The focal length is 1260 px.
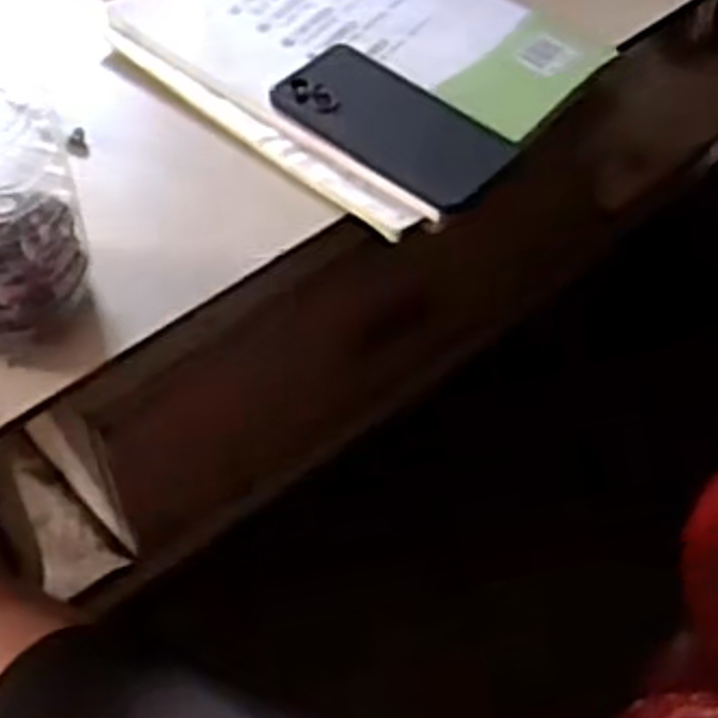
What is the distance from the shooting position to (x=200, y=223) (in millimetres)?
766

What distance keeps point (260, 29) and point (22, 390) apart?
0.32 metres

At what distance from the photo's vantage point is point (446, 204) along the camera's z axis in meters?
0.76

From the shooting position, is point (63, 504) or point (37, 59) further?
point (63, 504)

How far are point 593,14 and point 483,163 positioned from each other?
181mm

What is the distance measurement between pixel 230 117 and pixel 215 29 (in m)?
0.08

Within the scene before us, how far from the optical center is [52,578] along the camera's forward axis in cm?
100.4

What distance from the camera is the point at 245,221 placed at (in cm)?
76.5

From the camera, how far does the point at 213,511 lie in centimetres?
98.1

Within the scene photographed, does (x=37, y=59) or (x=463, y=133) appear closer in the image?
(x=463, y=133)

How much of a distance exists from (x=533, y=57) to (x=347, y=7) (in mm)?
134

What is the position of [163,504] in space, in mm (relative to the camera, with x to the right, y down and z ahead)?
(-151, 113, 971)

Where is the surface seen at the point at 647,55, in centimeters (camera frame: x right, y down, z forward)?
(31.1, -32.7, 134.9)

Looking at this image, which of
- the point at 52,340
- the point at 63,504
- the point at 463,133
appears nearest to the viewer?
the point at 52,340

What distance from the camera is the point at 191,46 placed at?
2.828 ft

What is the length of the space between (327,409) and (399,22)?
0.29 meters

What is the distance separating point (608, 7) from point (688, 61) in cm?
49.8

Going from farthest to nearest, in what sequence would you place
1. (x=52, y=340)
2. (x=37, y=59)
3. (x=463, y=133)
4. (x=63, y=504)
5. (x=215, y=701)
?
(x=63, y=504) > (x=37, y=59) > (x=463, y=133) > (x=52, y=340) > (x=215, y=701)

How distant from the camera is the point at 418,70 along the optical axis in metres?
0.84

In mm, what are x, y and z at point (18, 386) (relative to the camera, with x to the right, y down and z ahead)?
(-189, 15, 703)

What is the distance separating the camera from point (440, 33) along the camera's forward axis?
85.8 cm

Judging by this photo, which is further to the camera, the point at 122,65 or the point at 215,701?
the point at 122,65

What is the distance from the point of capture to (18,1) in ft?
3.09
